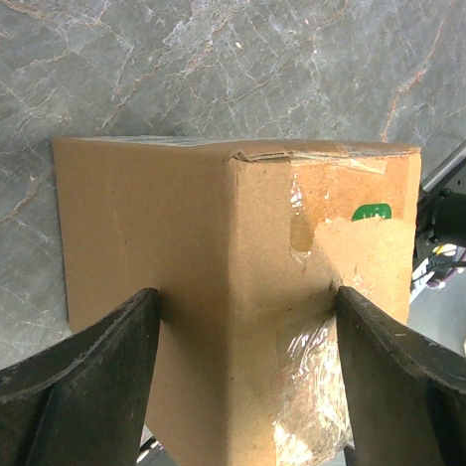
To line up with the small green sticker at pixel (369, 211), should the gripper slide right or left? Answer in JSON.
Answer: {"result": "right"}
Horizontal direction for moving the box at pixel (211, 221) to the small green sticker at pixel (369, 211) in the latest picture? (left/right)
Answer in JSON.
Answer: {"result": "right"}
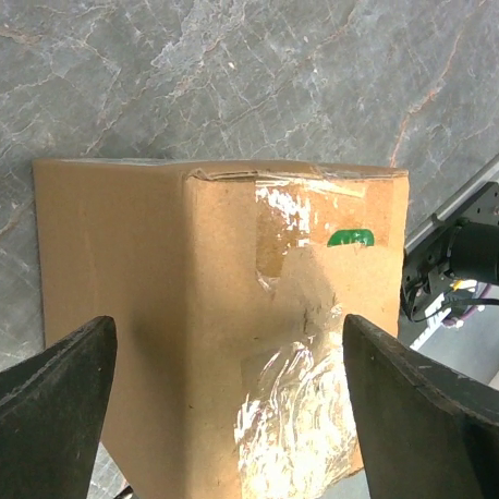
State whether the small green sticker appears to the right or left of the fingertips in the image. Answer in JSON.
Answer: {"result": "right"}
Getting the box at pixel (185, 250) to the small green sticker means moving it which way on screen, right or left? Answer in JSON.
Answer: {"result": "right"}
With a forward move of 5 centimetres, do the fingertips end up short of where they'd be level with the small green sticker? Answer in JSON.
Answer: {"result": false}
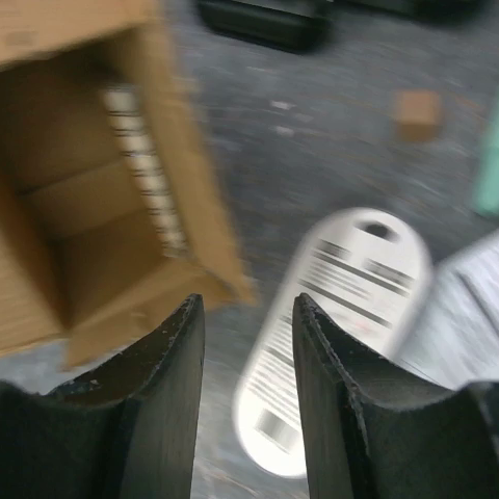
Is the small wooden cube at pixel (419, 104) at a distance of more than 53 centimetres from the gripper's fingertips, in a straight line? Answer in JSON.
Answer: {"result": false}
